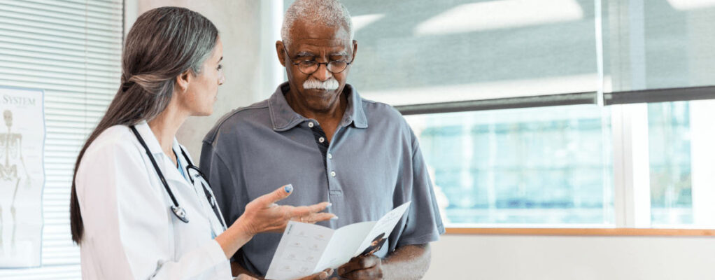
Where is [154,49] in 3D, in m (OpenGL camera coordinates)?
(-0.41, 0.18, -1.31)

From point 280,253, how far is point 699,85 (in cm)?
213

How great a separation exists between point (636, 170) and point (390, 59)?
50.7 inches

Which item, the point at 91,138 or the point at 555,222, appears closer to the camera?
the point at 91,138

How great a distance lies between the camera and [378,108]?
1952 millimetres

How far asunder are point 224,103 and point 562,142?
1662 millimetres

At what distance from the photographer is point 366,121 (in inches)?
74.4

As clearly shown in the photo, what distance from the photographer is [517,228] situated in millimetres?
2918

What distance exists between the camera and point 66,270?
3090 millimetres

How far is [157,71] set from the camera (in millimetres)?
1305

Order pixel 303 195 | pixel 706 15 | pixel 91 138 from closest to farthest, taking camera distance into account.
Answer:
pixel 91 138 → pixel 303 195 → pixel 706 15

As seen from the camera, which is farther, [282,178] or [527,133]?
[527,133]

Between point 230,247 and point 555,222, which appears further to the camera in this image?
point 555,222

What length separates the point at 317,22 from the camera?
1.75m

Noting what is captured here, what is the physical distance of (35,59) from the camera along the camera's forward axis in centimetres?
305

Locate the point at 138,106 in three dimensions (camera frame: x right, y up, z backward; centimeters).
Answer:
(-44, 7, -130)

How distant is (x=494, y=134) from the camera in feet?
10.4

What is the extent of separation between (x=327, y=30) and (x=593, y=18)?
1.65 meters

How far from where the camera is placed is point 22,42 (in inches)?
119

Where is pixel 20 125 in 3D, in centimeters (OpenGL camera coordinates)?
(-154, 7, -298)

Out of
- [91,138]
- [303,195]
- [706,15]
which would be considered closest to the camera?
[91,138]

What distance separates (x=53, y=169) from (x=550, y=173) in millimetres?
2348

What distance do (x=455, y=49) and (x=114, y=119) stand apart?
2177 millimetres
